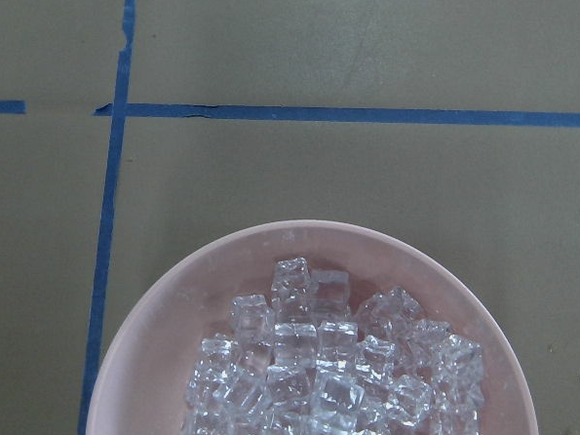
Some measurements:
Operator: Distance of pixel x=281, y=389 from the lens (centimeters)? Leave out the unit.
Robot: 25.3
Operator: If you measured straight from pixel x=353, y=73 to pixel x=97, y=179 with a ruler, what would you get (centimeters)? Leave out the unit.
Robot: 20.1
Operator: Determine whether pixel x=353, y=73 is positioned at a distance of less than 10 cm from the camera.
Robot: nope
